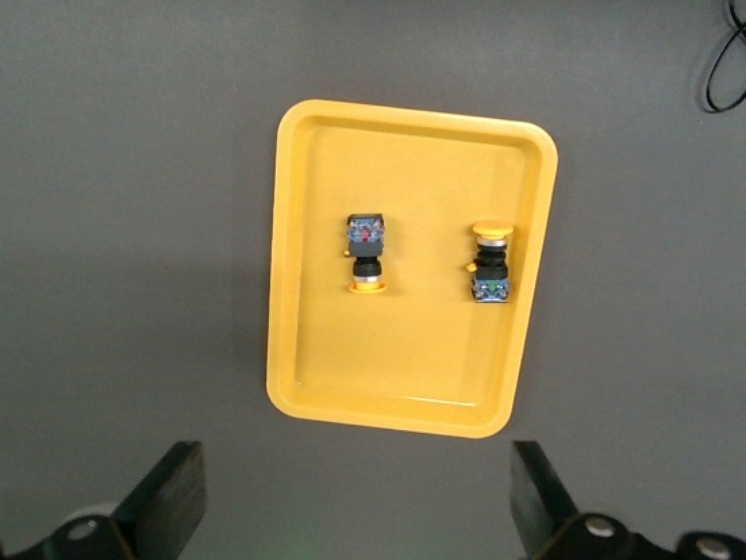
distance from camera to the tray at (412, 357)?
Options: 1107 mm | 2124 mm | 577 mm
577 mm
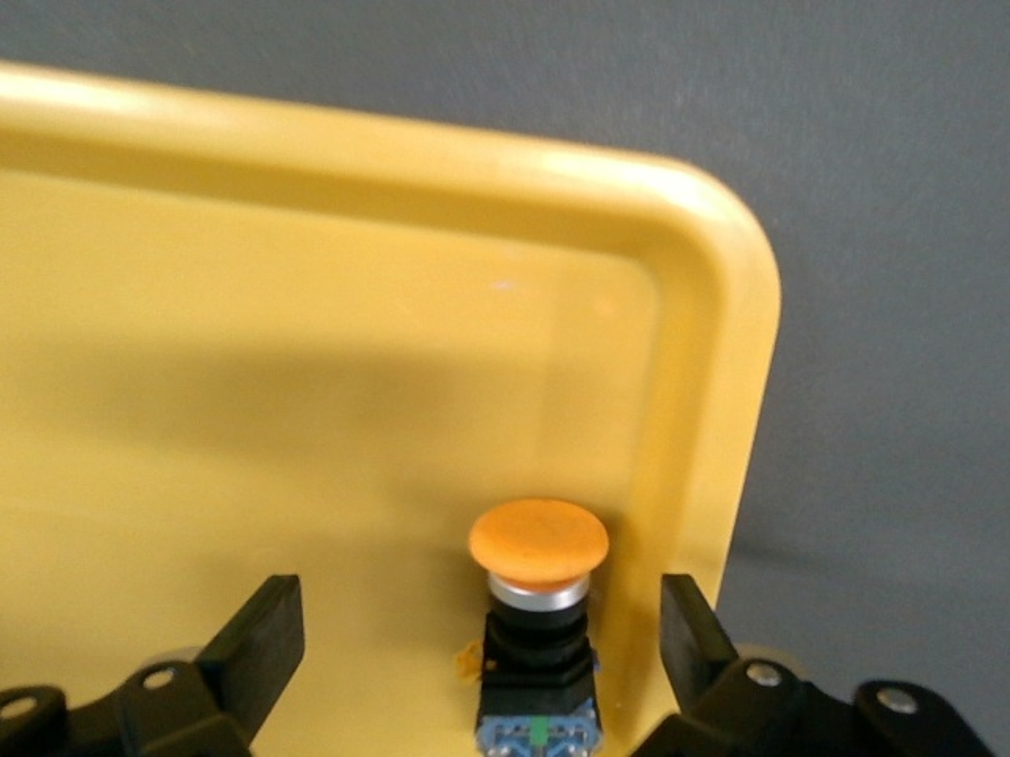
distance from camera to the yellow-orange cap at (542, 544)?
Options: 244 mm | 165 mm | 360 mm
165 mm
